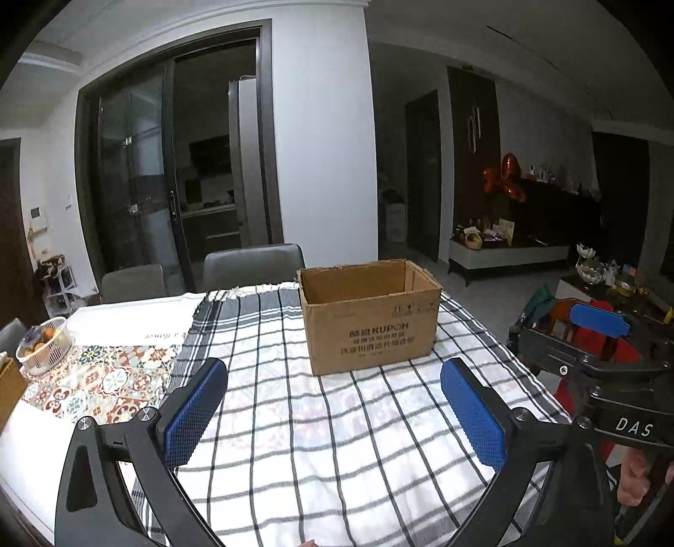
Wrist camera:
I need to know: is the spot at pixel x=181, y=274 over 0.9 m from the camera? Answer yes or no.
yes

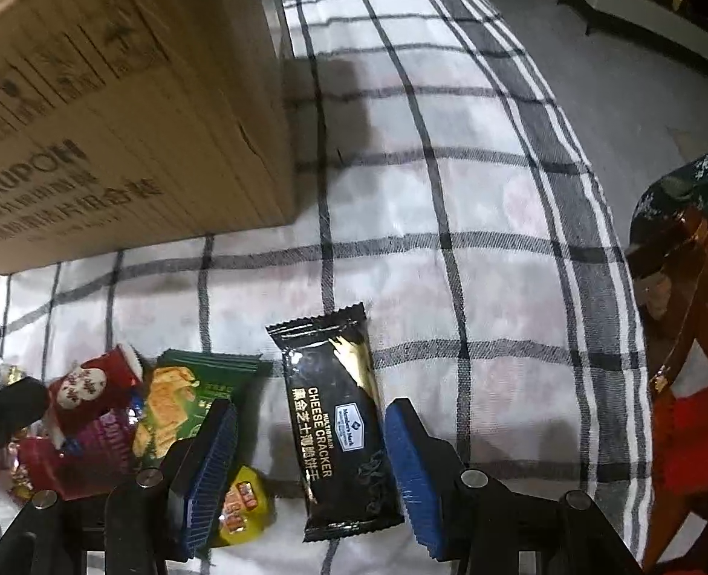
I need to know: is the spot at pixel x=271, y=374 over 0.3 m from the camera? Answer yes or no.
no

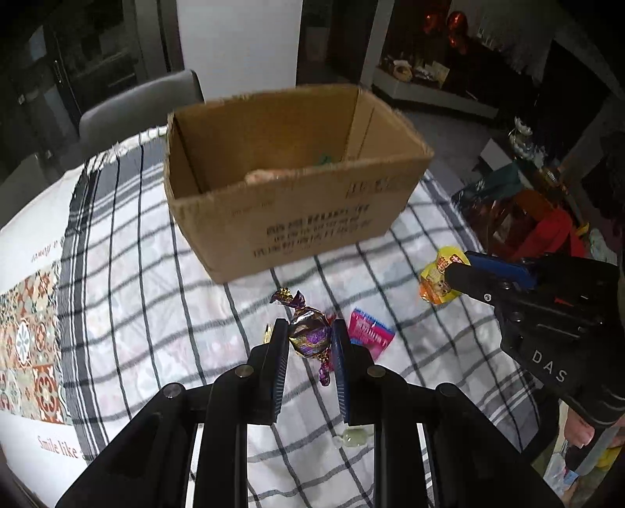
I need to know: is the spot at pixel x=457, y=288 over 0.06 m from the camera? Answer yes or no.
yes

